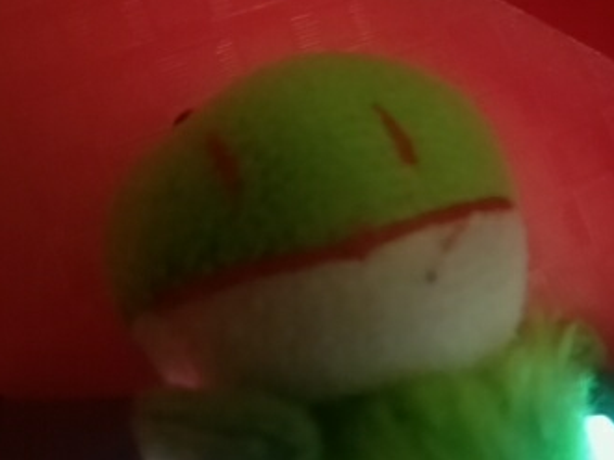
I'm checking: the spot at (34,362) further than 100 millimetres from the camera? no
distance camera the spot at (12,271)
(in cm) approx. 6.8 centimetres
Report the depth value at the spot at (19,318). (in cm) approx. 6.7 centimetres
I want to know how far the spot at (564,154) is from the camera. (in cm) approx. 7.5 centimetres
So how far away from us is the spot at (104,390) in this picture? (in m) approx. 0.068 metres
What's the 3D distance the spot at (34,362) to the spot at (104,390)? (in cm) approx. 0.8 centimetres
